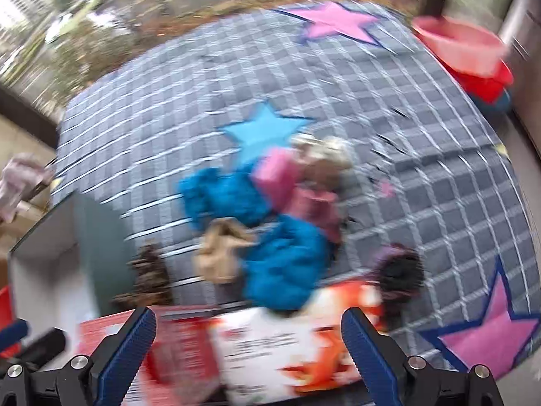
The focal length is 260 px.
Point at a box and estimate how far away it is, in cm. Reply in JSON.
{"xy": [271, 356], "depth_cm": 20.3}
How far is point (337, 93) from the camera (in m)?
0.31
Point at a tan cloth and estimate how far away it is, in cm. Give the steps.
Position in the image: (216, 261)
Edge pixels: (206, 280), (238, 222)
Apparent size = sqrt((238 - 206)**2 + (280 - 222)**2) = 66 px
True size ~ 6.5 cm
Distance from the camera = focal length * true size / apparent size = 260 * 6.5 / 66 = 25.6 cm
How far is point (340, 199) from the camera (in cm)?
28.3
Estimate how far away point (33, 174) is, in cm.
70.8
